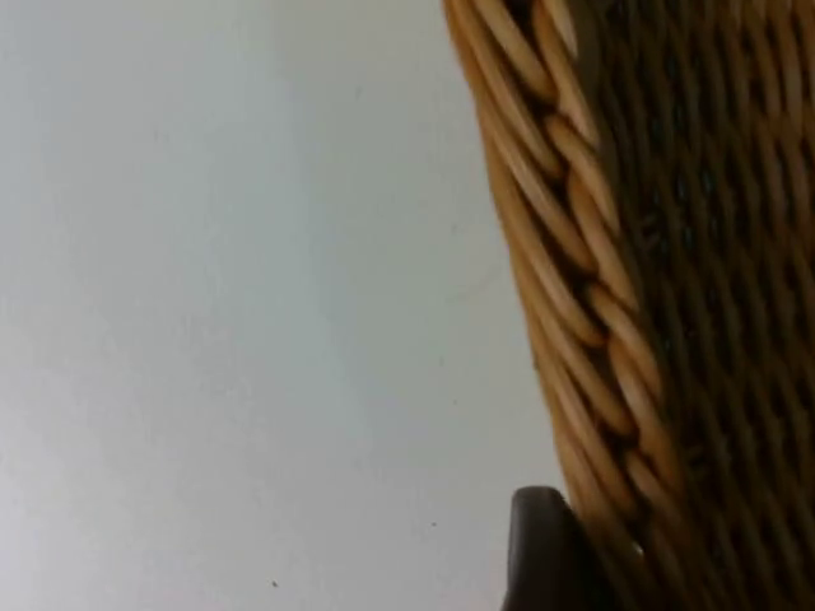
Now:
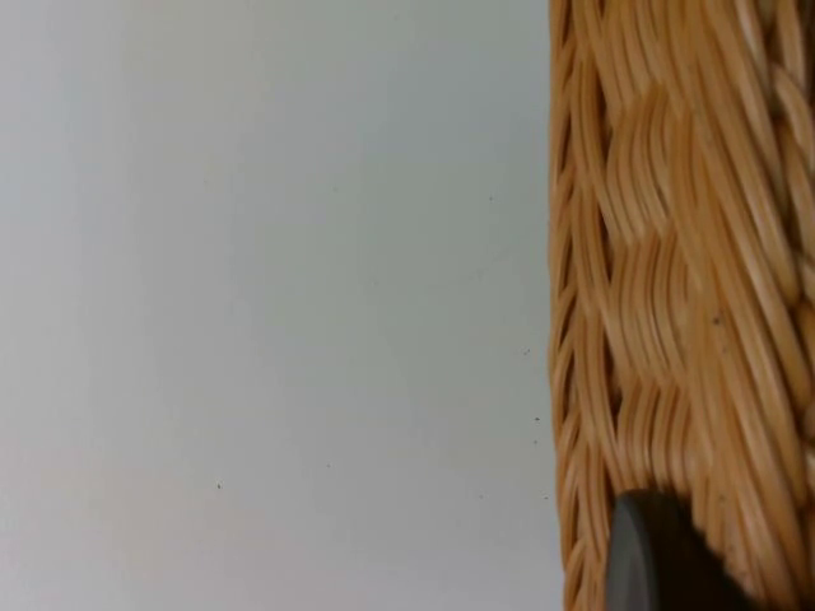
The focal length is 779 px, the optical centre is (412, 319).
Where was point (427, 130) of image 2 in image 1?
out of view
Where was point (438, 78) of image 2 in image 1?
out of view
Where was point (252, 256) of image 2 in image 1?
[242, 222]
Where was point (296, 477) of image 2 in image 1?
[384, 547]
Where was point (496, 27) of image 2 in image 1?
out of view
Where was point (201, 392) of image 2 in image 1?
[215, 447]
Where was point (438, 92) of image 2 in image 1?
out of view
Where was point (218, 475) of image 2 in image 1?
[268, 564]
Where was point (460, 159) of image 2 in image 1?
out of view
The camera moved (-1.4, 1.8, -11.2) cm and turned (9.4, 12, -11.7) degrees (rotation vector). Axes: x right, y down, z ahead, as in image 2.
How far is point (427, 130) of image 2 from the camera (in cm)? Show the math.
Match in image 1: out of view, so can't triangulate
Depth ~ 29.3 cm
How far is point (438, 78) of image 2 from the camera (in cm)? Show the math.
Match in image 1: out of view, so can't triangulate
Depth ~ 29.5 cm
